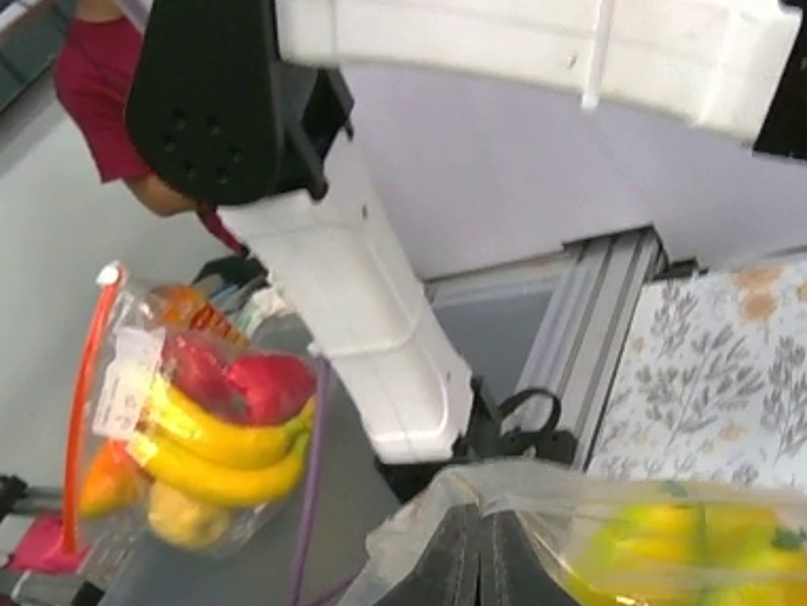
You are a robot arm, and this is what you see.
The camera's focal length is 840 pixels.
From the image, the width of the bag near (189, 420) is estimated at 209 mm.
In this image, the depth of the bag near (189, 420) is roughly 736 mm.
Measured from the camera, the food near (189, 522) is 764 mm away.
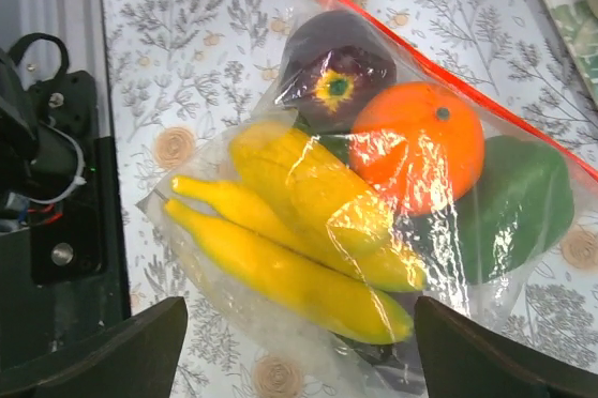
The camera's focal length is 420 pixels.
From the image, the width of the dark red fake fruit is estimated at 68 mm.
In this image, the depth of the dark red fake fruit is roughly 244 mm.
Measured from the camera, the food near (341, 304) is 233 mm away.
